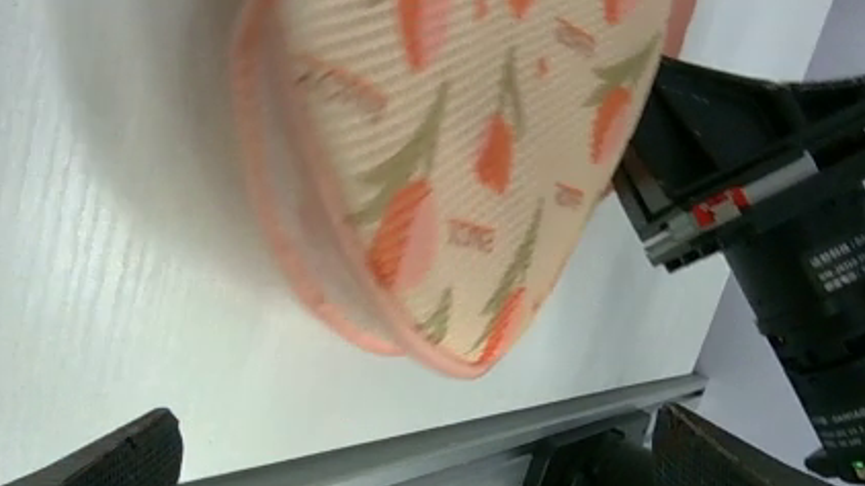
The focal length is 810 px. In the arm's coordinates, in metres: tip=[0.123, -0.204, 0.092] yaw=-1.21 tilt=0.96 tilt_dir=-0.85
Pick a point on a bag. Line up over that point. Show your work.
Bag: pixel (458, 7)
Going straight down, the gripper lands at: (122, 282)
Error right in the image ≈ 0.076 m
Error up in the image ≈ 0.055 m
Image right, in the arm's axes = (cos(yaw), sin(yaw)) = (cos(-1.21), sin(-1.21)) = (0.353, -0.936)
Image up, in the arm's axes = (-sin(yaw), cos(yaw)) = (0.936, 0.353)
Move = error right · image right + error up · image up = 0.076 · (0.353, -0.936) + 0.055 · (0.936, 0.353) = (0.078, -0.052) m
Goal = tip + move = (0.123, -0.204) + (0.078, -0.052) = (0.201, -0.256) m
Length of the move = √(0.078² + (-0.052)²) = 0.094 m
Lined up before the move (within 0.02 m)? 0.094 ≥ 0.02, so no
